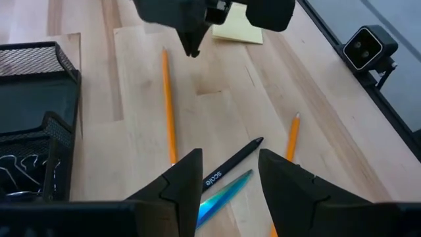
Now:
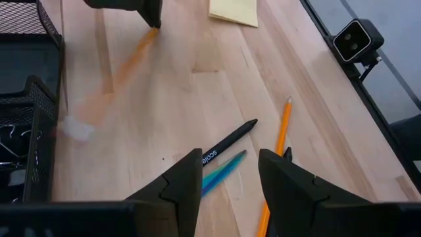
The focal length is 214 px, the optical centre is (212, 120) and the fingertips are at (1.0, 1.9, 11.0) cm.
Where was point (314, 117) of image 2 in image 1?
[325, 131]
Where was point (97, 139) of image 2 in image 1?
[109, 163]
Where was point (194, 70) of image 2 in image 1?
[199, 92]
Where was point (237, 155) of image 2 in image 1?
[242, 174]
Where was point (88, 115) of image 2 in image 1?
[101, 141]
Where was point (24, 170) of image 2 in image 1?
[41, 197]
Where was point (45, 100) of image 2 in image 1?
[62, 131]
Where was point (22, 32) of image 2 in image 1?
[40, 71]
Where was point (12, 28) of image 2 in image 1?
[32, 69]
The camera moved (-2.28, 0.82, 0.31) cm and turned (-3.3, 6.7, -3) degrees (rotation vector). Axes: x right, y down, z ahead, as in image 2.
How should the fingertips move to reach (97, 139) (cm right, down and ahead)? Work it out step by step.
In image 1: (109, 163)
Lens distortion: small
With the camera's turn undone = (109, 163) rotated by (3.3, -6.7, 3) degrees = (75, 146)
Shift in x = 75 - 97 = -22 px
Pixels from centre = 75 - 212 = -137 px
Depth = (focal length * move right - pixels from centre * move ahead) / shift = (214 * (-2.28) - (-137) * 0.31) / (-22) = (-487.92 - (-42.47)) / (-22) = -445.45 / (-22) = 20.2 cm
Right of the camera = (x - centre x) * depth / focal length = (97 - 212) * 20.2 / 214 = -10.9 cm
Down from the camera = (y - centre y) * depth / focal length = (139 - 120) * 20.2 / 214 = 1.8 cm
Offset = (right, down, depth) - fingertips = (-10.9, 1.8, 20.2) - (1.0, 1.9, 11.0) = (-11.9, -0.1, 9.2) cm
Between the fingers? no
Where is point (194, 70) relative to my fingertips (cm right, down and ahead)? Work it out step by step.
In image 1: (199, 92)
Lens distortion: small
With the camera's turn undone = (199, 92) rotated by (3.3, -6.7, 3) degrees = (175, 78)
Shift in x = 175 - 194 = -19 px
Pixels from centre = 175 - 212 = -37 px
Depth = (focal length * move right - pixels from centre * move ahead) / shift = (214 * (-2.28) - (-37) * 0.31) / (-19) = (-487.92 - (-11.47)) / (-19) = -476.45 / (-19) = 25.1 cm
Right of the camera = (x - centre x) * depth / focal length = (194 - 212) * 25.1 / 214 = -2.1 cm
Down from the camera = (y - centre y) * depth / focal length = (70 - 120) * 25.1 / 214 = -5.9 cm
Offset = (right, down, depth) - fingertips = (-2.1, -5.9, 25.1) - (1.0, 1.9, 11.0) = (-3.1, -7.8, 14.1) cm
Between the fingers? no
